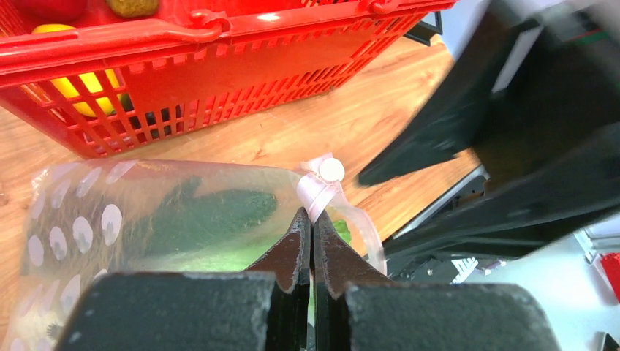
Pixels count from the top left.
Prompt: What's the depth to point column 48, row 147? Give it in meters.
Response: 0.350 meters.

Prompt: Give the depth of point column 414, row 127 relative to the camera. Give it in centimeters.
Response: 16.9 centimeters.

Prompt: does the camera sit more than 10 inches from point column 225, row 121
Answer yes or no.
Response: Yes.

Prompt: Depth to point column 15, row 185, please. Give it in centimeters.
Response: 32.9 centimeters.

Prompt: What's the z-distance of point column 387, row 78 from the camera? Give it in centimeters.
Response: 58.7 centimeters.

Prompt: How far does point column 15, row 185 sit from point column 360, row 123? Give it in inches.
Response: 17.8 inches.

